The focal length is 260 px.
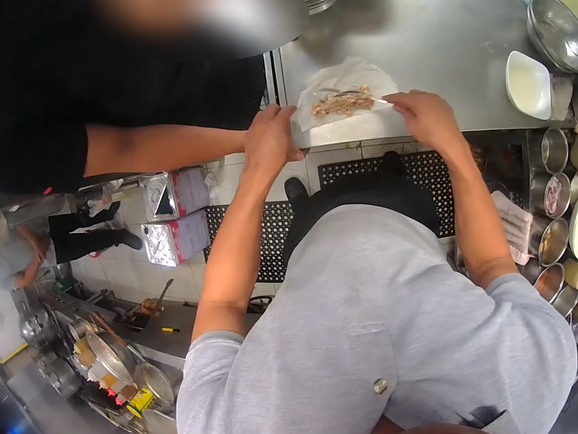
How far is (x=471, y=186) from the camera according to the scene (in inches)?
11.83

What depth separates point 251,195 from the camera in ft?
1.262

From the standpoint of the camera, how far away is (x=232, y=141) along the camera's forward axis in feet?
1.640

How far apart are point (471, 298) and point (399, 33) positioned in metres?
0.520

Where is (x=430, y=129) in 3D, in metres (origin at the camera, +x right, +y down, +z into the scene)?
(0.200, -0.123, 0.307)

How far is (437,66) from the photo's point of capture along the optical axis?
398 millimetres

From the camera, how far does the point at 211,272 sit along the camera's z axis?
1.220ft

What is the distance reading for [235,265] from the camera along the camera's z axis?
37.3 centimetres

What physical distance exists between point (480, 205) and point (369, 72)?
1.104 feet

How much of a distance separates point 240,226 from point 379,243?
0.201 m

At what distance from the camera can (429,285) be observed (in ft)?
0.727

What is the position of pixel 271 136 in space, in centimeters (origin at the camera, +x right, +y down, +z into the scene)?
(-2.8, -12.0, 37.4)

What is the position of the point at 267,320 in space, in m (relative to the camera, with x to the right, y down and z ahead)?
(-0.025, 0.111, 0.257)

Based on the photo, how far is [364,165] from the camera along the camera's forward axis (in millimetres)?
1277

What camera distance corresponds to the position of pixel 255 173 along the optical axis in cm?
38.3
